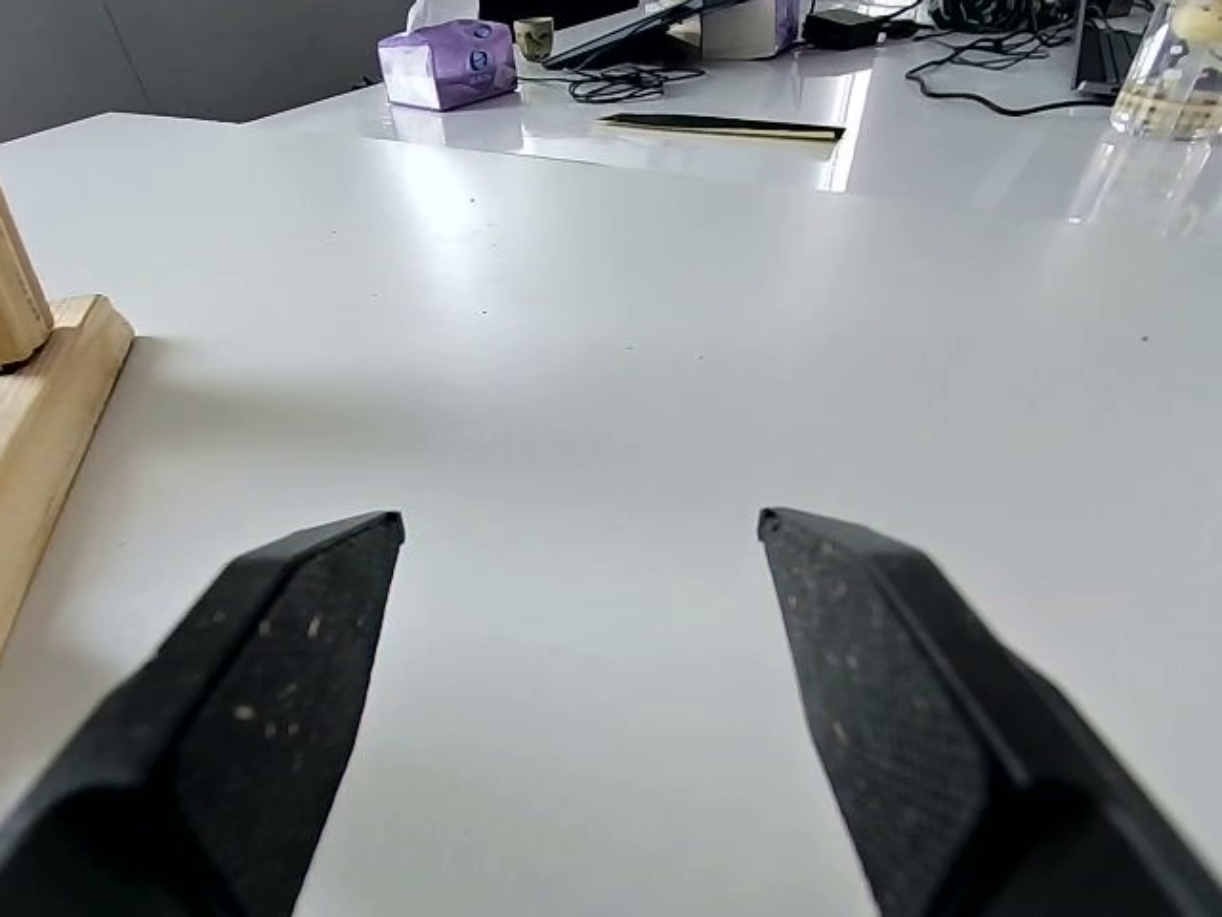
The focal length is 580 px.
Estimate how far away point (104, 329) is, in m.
0.269
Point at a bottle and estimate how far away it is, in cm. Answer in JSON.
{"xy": [1169, 100], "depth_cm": 41.5}
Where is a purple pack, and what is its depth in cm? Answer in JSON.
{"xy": [447, 65], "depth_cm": 60.9}
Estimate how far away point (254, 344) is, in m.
0.285
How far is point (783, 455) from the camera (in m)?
0.207
